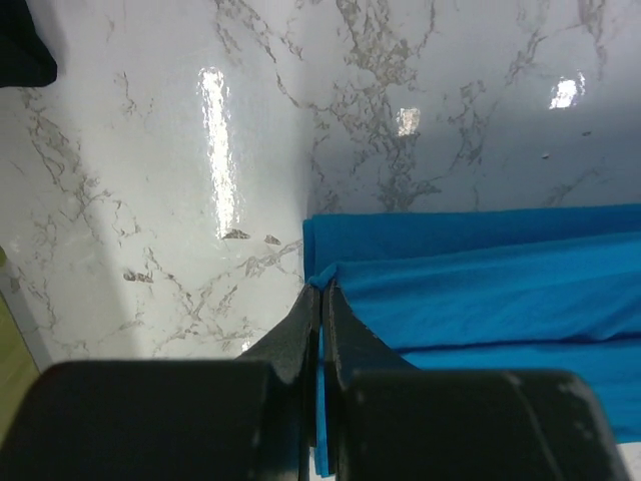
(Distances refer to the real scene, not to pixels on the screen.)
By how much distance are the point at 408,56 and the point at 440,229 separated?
93mm

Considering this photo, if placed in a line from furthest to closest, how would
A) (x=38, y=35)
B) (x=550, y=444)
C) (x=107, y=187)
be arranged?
(x=107, y=187) > (x=38, y=35) > (x=550, y=444)

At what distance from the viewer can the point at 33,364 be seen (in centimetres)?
22.8

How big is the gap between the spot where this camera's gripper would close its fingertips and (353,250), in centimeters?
7.2

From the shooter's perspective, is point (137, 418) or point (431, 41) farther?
point (431, 41)

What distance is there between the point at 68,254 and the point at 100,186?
0.158 feet

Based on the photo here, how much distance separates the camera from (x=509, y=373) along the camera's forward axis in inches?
1.33

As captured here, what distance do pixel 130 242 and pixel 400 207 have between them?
0.494ft

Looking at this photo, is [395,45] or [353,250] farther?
[353,250]

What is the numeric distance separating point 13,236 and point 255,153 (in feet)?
0.462

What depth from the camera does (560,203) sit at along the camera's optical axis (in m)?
0.224

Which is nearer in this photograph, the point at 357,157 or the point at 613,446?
the point at 613,446

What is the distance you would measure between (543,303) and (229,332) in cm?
20.1

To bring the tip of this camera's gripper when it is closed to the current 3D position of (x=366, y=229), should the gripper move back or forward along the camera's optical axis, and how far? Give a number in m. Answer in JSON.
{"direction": "forward", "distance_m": 0.068}

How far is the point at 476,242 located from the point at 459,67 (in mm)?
94

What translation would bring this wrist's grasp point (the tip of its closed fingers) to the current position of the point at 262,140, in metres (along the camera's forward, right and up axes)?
(0.046, -0.030, 0.069)

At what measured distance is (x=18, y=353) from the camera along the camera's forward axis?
215 mm

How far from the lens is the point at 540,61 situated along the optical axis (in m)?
0.186

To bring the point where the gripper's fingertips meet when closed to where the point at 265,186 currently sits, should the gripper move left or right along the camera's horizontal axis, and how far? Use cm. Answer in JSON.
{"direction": "left", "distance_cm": 3.0}

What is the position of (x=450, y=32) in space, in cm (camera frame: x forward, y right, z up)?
(17.7, 5.7, 9.6)

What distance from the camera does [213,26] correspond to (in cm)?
17.0

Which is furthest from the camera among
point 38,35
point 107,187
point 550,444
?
point 107,187

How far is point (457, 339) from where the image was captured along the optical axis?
256 millimetres

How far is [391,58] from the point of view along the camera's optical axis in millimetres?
181

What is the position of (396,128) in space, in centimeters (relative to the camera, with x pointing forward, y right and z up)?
(19.7, 3.5, 5.7)

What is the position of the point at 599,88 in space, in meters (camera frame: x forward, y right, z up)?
(0.194, 0.137, 0.077)

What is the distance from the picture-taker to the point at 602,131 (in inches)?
8.08
